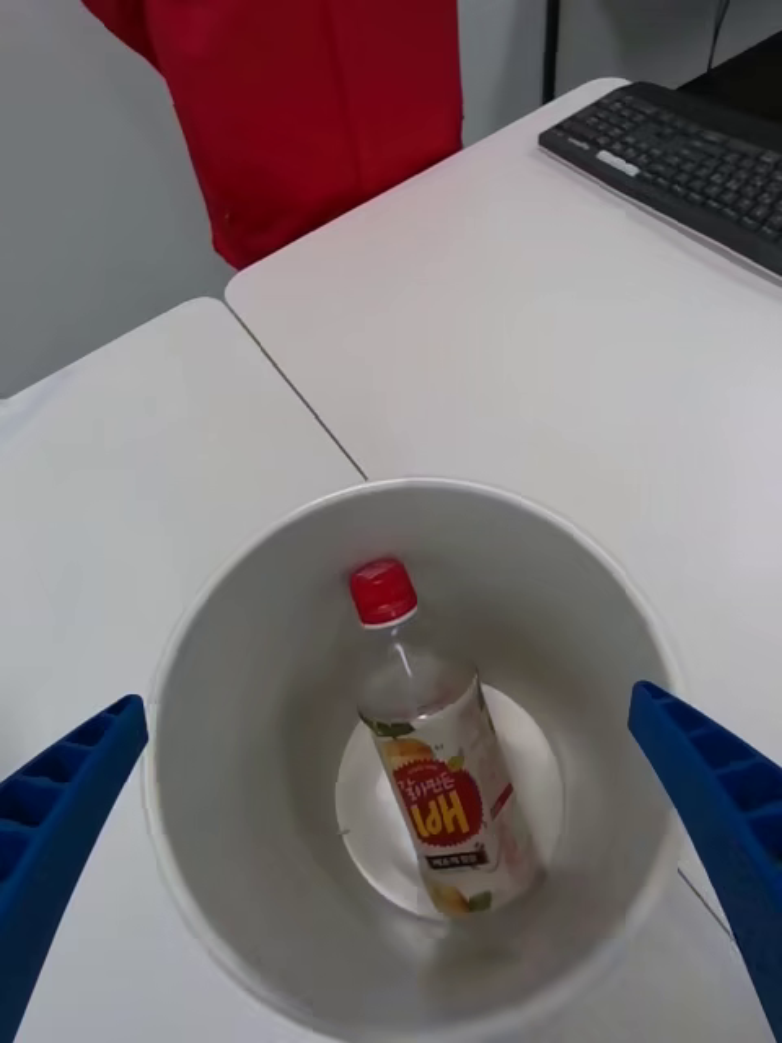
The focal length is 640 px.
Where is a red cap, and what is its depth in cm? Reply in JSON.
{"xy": [378, 592], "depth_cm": 31.7}
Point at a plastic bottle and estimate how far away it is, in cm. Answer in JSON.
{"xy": [432, 729], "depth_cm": 31.2}
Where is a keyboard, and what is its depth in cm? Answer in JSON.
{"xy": [729, 180], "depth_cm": 67.2}
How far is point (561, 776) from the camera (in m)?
0.422
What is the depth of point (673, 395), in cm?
56.7
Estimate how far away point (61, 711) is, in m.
0.507
